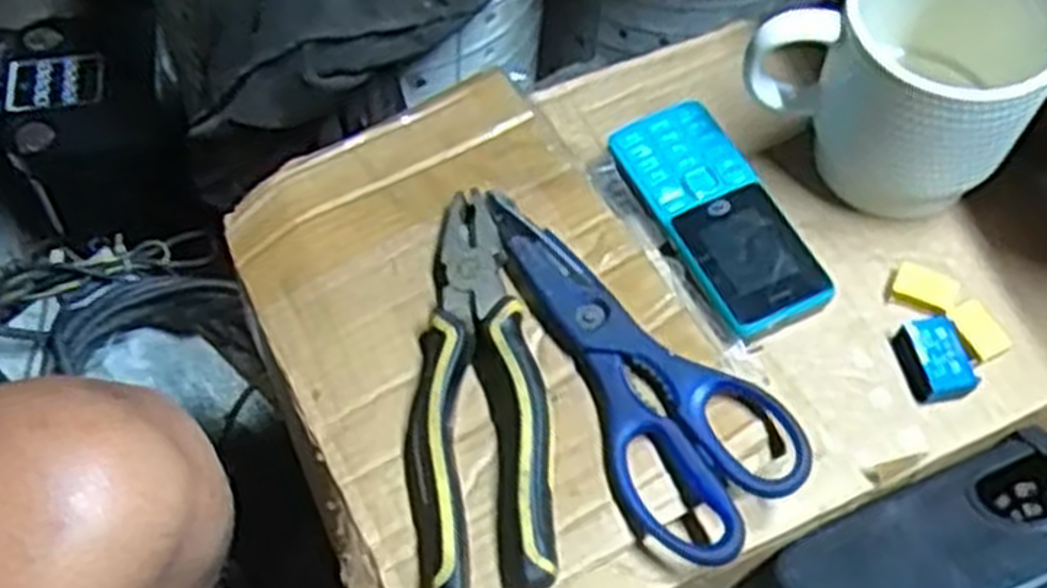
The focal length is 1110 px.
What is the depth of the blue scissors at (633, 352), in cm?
48.5
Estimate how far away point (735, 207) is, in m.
0.519
